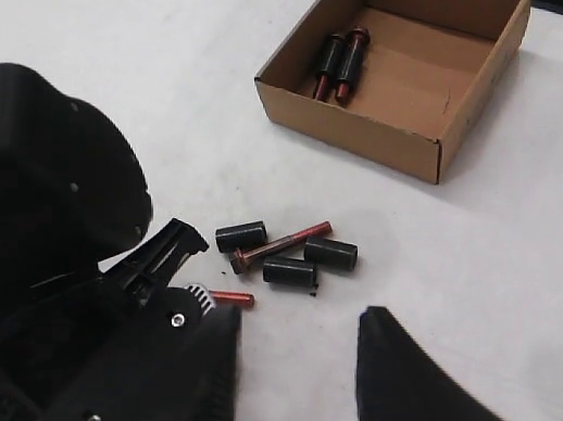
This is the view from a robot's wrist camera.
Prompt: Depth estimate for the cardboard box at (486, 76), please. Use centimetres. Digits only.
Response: 35.6

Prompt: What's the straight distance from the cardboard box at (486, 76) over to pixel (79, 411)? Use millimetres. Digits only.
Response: 313

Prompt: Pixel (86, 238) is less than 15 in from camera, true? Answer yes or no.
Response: yes

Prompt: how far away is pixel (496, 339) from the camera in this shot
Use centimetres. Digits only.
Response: 31.2

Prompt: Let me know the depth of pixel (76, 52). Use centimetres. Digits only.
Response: 51.7

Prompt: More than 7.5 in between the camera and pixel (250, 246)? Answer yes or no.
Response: yes

